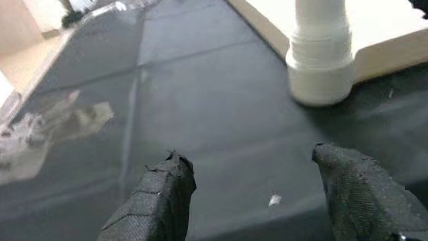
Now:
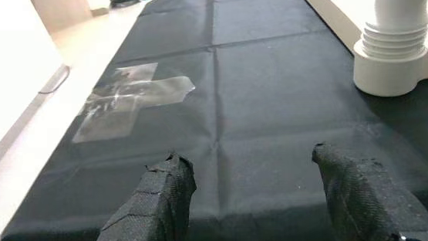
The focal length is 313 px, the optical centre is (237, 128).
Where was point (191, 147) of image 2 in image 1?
[96, 186]
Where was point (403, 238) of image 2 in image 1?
on the gripper
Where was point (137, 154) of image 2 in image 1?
[37, 201]
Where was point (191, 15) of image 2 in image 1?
[121, 35]
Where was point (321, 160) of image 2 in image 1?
on the gripper
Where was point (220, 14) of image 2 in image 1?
[150, 32]
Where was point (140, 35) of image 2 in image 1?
[65, 62]
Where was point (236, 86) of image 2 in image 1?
[153, 111]
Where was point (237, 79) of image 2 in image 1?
[155, 104]
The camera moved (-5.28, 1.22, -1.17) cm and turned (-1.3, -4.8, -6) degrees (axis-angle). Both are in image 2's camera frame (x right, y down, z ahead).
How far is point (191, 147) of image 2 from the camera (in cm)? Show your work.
In image 1: (96, 186)
Lens distortion: small
With the camera's turn undone = (96, 186) rotated by (1.3, 4.8, 6) degrees = (122, 164)
Parallax in x = 122 - 191 = -69 px
Pixels from centre = 122 - 237 = -115 px
Depth = (focal length * move right - pixels from centre * move ahead) / parallax = (313 * (-5.28) - (-115) * (-1.17)) / (-69) = (-1652.64 - 134.55) / (-69) = -1787.19 / (-69) = 25.9 cm
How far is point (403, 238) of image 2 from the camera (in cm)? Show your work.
In image 1: it moves with the camera, so can't triangulate
Depth by eye ≈ 5.9 cm
